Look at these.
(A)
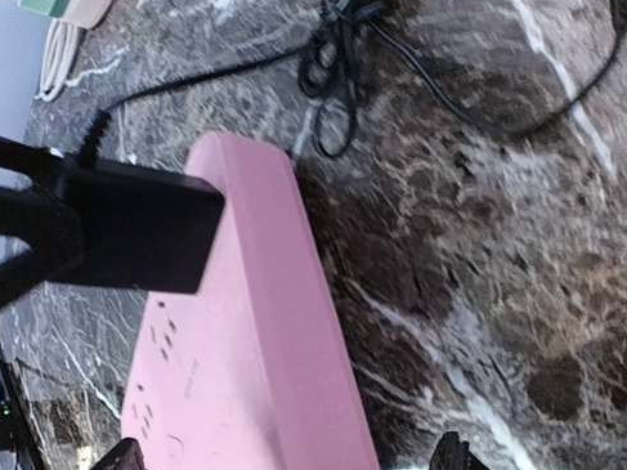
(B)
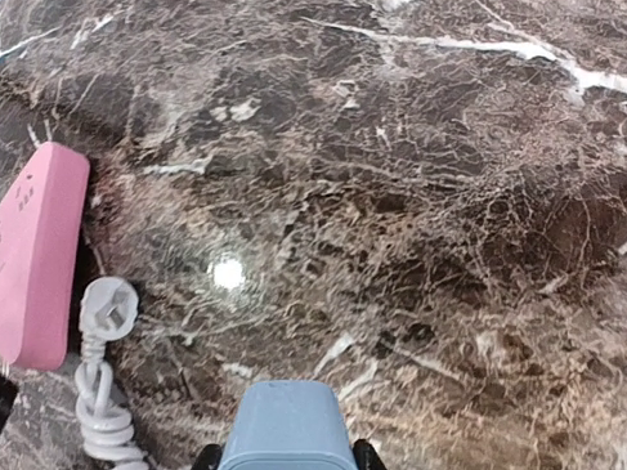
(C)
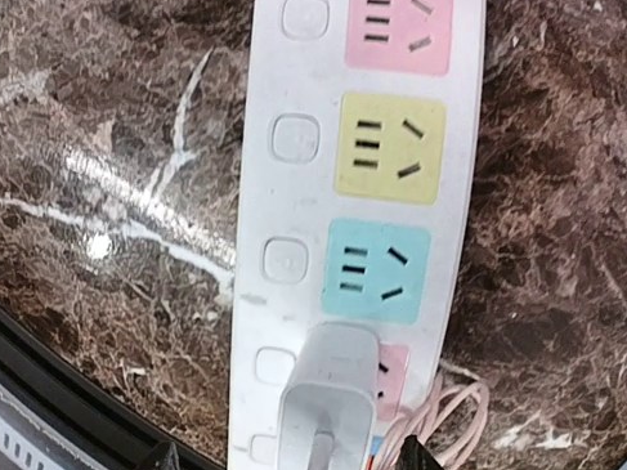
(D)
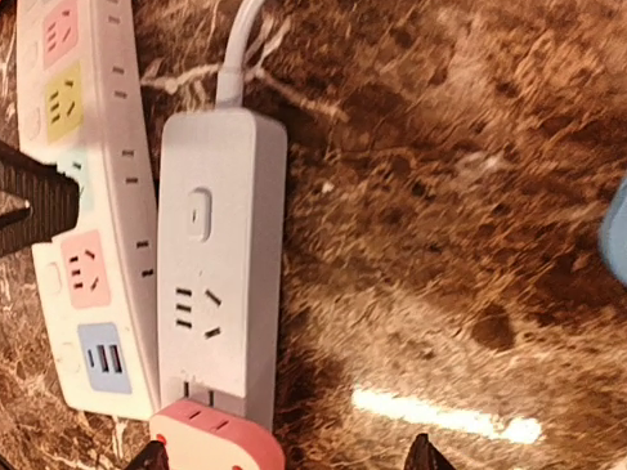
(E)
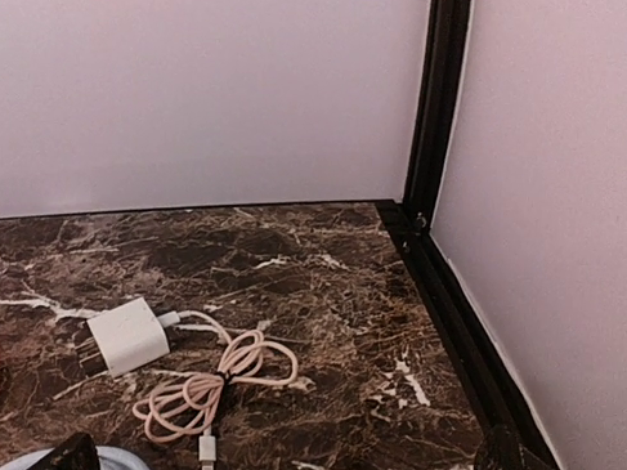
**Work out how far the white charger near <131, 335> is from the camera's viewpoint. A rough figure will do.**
Approximately 25 cm.

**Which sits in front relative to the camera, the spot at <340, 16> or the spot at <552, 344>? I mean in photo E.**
The spot at <552, 344>, it seems.

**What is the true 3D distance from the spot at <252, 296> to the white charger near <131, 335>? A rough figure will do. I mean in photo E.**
approx 10 cm

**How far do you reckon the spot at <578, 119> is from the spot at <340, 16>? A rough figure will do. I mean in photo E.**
approx 23 cm

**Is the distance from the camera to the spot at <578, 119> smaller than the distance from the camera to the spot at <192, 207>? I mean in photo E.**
Yes.

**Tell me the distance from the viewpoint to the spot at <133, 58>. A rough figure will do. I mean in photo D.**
It's 19 cm away.

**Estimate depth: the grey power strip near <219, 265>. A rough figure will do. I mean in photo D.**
Its depth is about 15 cm.

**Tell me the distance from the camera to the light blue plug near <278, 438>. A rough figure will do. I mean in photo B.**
Depth: 7 cm.

